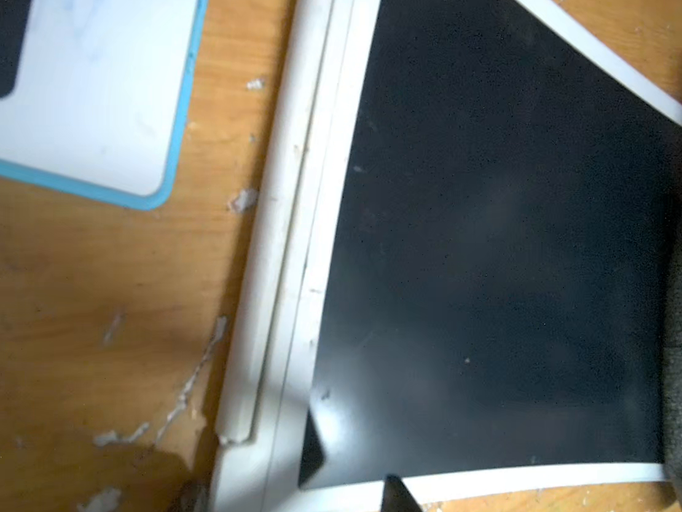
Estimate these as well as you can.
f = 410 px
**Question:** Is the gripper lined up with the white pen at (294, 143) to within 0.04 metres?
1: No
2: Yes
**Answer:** 1: No

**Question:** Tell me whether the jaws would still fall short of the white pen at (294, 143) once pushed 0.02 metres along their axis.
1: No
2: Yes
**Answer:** 2: Yes

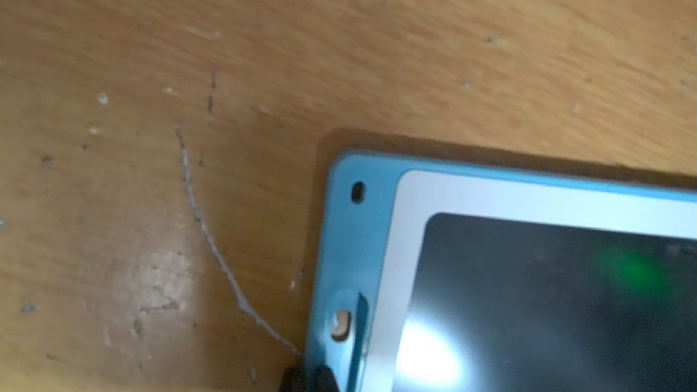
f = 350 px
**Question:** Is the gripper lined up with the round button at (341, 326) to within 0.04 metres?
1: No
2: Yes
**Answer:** 2: Yes

